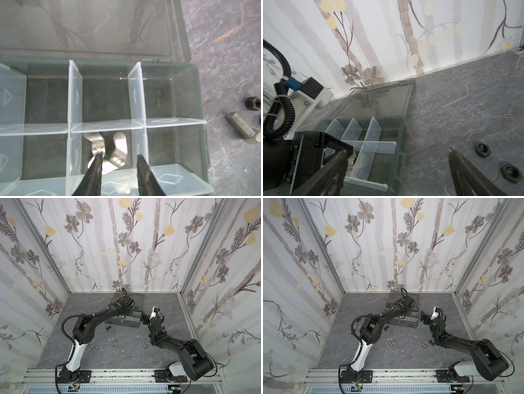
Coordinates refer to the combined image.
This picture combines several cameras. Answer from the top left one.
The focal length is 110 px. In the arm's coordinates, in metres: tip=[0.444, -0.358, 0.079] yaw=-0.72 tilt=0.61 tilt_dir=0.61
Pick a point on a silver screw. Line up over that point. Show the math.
Silver screw: pixel (244, 129)
Spot straight below the gripper: (112, 142)
Offset right in the picture ≈ 0.217 m
Offset up in the picture ≈ 0.008 m
Picture right, in the arm's axes = (cos(yaw), sin(yaw)) = (cos(-0.72), sin(-0.72)) = (0.752, -0.659)
Picture up, in the arm's axes = (-sin(yaw), cos(yaw)) = (0.659, 0.752)
Move = offset right × picture right + offset up × picture up = 0.217 × (0.752, -0.659) + 0.008 × (0.659, 0.752) = (0.168, -0.137) m
New position = tip + move = (0.444, -0.358) + (0.168, -0.137) = (0.612, -0.495) m
Distance to move = √(0.168² + (-0.137)²) = 0.217 m
Lined up before moving (within 0.02 m)? 0.217 ≥ 0.02, so no
